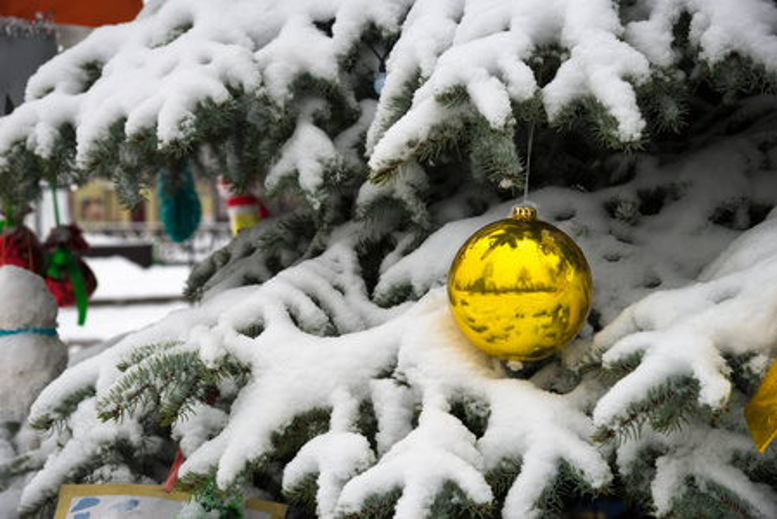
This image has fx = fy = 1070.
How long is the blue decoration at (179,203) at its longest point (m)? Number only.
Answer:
0.103
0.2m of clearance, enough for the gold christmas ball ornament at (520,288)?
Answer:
yes
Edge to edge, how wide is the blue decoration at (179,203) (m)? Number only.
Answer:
0.054
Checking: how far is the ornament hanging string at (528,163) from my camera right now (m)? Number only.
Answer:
0.729
